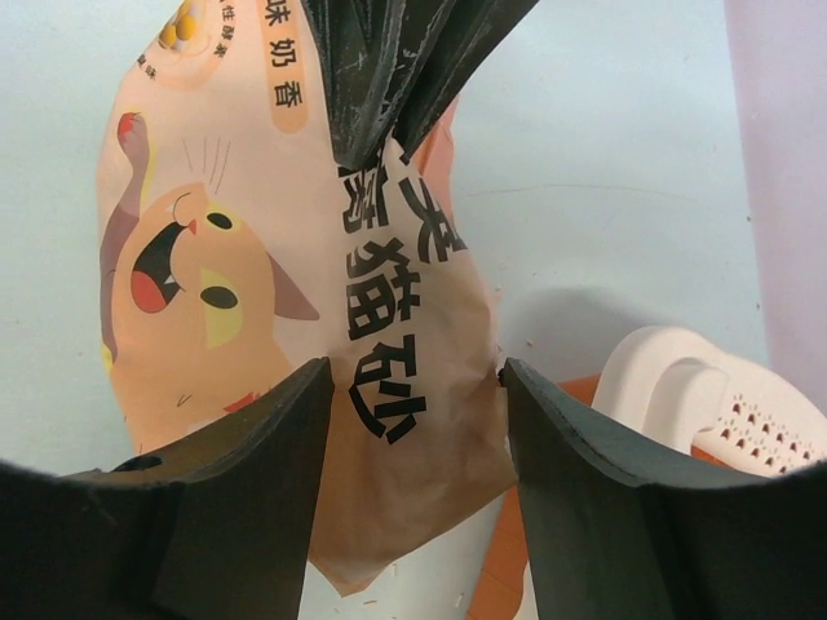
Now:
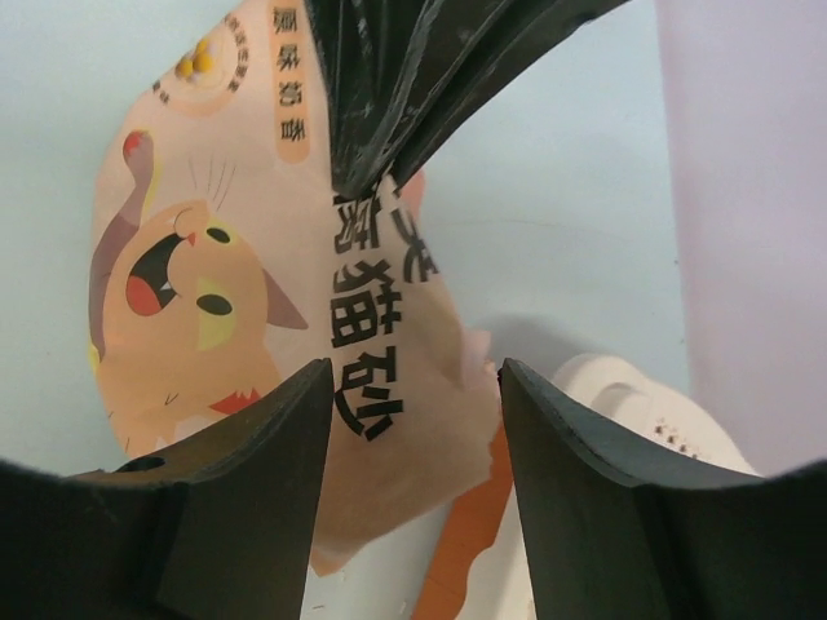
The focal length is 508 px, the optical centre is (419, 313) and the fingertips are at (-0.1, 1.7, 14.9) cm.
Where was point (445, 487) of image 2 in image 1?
[475, 495]
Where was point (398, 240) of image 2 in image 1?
[411, 215]
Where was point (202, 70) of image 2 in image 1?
[186, 36]
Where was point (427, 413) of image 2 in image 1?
[452, 411]
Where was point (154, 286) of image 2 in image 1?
[158, 280]
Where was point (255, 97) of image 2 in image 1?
[244, 60]
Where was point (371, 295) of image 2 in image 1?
[385, 278]
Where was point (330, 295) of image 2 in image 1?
[344, 280]
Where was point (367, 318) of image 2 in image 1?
[384, 304]
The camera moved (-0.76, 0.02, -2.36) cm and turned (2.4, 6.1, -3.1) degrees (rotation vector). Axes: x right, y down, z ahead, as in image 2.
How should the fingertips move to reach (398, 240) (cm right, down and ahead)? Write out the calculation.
Same point in image 1: (411, 215)
Lens distortion: small
With the camera's turn undone = (411, 215) rotated by (-2.4, -6.1, 3.1) degrees = (362, 235)
Shift in x = 362 - 398 = -36 px
Pixels from centre = 362 - 419 = -57 px
Depth = (focal length * move right - pixels from centre * move ahead) / shift = (508 * (-0.76) - (-57) * (-2.36)) / (-36) = (-386.08 - 134.52) / (-36) = -520.6 / (-36) = 14.5 cm
Right of the camera = (x - centre x) * depth / focal length = (398 - 419) * 14.5 / 508 = -0.6 cm
Down from the camera = (y - centre y) * depth / focal length = (240 - 313) * 14.5 / 508 = -2.1 cm
From the fingertips = (right, down, depth) - fingertips = (-0.6, -2.1, 14.5) - (-0.1, 1.7, 14.9) = (-0.5, -3.8, -0.4) cm
Would the fingertips close on that exact spot? no
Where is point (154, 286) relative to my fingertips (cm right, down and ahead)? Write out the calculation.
Same point in image 1: (158, 280)
Lens distortion: small
With the camera's turn undone = (158, 280) rotated by (-2.4, -6.1, 3.1) degrees = (88, 283)
Shift in x = 88 - 154 = -66 px
Pixels from centre = 88 - 419 = -331 px
Depth = (focal length * move right - pixels from centre * move ahead) / shift = (508 * (-0.76) - (-331) * (-2.36)) / (-66) = (-386.08 - 781.16) / (-66) = -1167.24 / (-66) = 17.7 cm
Right of the camera = (x - centre x) * depth / focal length = (154 - 419) * 17.7 / 508 = -9.2 cm
Down from the camera = (y - centre y) * depth / focal length = (286 - 313) * 17.7 / 508 = -0.9 cm
From the fingertips = (right, down, depth) - fingertips = (-9.2, -0.9, 17.7) - (-0.1, 1.7, 14.9) = (-9.1, -2.6, 2.8) cm
Would the fingertips close on that exact spot? no
